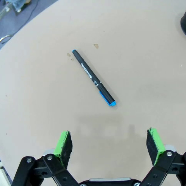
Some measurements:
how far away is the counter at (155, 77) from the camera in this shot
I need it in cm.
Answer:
22.8
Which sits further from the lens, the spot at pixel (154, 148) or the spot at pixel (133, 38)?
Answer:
spot at pixel (133, 38)
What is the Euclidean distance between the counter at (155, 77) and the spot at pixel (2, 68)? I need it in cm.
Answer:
35.5
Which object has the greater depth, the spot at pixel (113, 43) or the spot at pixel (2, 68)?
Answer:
spot at pixel (2, 68)
